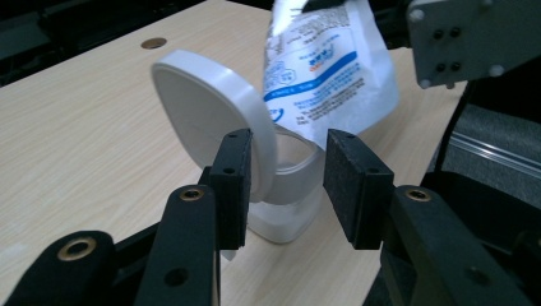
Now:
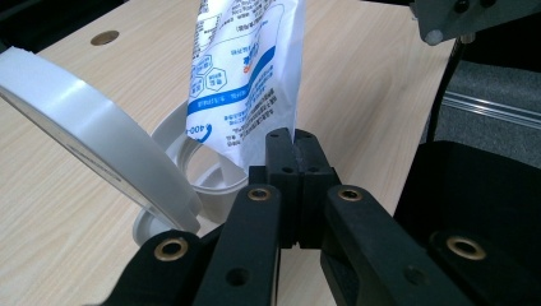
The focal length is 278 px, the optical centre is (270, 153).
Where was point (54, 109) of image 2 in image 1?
[217, 84]
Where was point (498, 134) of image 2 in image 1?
[501, 179]
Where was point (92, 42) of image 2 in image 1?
[142, 46]
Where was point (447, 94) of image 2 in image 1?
[454, 135]
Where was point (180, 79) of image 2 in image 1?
hidden
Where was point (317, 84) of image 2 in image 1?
hidden
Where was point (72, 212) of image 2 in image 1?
[122, 186]
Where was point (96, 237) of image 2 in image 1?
[143, 210]
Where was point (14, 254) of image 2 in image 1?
[73, 214]
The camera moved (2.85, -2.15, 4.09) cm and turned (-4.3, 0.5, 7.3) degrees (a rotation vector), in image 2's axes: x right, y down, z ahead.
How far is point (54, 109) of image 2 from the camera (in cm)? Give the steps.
Same point in image 1: (217, 84)
Lens distortion: small
Without the rotation = (217, 84) rotated by (4.3, -0.5, -7.3) degrees = (203, 69)
Parallax in x = 203 - 54 = 149 px
Pixels from centre = 203 - 270 = -67 px
Depth = (focal length * move right - pixels from centre * move ahead) / parallax = (278 * 2.85 - (-67) * 4.09) / 149 = (792.3 - (-274.03)) / 149 = 1066.33 / 149 = 7.2 cm
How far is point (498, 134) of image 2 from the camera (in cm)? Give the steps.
Same point in image 1: (501, 179)
Lens distortion: small
Without the rotation = (501, 179) rotated by (4.3, -0.5, -7.3) degrees = (497, 129)
Parallax in y = 129 - 134 = -5 px, too small to triangulate
Depth ≈ 103.5 cm
